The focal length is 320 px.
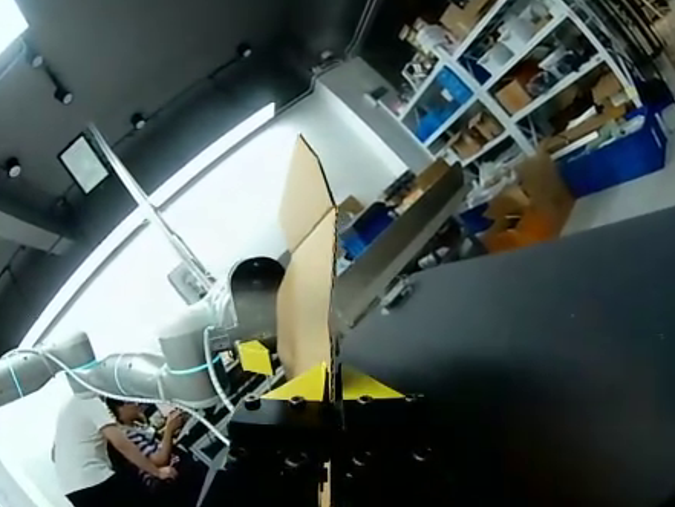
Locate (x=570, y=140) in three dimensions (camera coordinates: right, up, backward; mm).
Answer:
(1660, 806, -1756)

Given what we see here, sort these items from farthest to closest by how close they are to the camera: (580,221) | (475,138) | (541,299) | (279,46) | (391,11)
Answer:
1. (279,46)
2. (391,11)
3. (475,138)
4. (580,221)
5. (541,299)

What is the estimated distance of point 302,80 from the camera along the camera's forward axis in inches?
140.27

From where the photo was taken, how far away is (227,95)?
3.316 m

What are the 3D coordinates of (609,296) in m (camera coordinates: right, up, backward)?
(0.236, -0.037, -0.203)

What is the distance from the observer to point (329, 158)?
3.637 metres

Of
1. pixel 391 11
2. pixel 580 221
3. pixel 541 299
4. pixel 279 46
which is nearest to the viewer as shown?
pixel 541 299

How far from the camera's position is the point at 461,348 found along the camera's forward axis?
1.148 ft

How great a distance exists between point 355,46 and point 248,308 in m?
4.113

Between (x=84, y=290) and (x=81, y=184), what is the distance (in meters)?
2.370

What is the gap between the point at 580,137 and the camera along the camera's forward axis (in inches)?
64.56

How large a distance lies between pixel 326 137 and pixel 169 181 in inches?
73.98

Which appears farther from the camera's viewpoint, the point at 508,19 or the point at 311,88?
the point at 311,88

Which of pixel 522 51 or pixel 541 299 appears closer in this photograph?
pixel 541 299

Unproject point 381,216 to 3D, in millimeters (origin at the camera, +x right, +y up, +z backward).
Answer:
(318, 264, -2292)

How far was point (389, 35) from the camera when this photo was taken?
129.18 inches

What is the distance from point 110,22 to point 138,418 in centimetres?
303.3

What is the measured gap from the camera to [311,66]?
3.529 meters

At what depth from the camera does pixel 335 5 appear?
2.792 m

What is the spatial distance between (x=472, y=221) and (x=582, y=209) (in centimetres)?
120.5

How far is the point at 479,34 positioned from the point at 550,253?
8.013 ft

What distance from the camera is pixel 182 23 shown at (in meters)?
2.169
